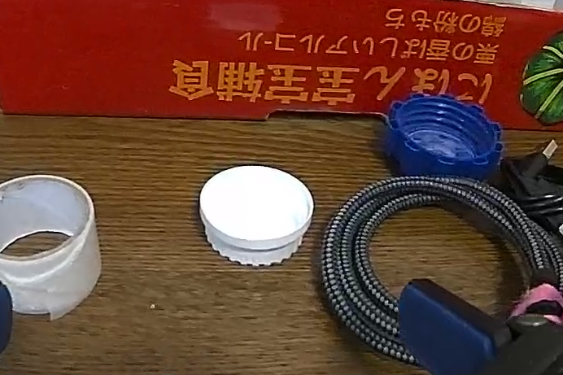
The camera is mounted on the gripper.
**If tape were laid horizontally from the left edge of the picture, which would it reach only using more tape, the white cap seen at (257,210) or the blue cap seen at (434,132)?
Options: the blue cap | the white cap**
the blue cap

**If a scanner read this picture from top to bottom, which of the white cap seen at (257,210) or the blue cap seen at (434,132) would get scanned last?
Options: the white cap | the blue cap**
the white cap

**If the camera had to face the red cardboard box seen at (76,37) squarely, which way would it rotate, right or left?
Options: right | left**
left

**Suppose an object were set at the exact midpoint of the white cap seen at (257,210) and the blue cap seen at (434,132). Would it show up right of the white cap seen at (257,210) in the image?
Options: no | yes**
yes

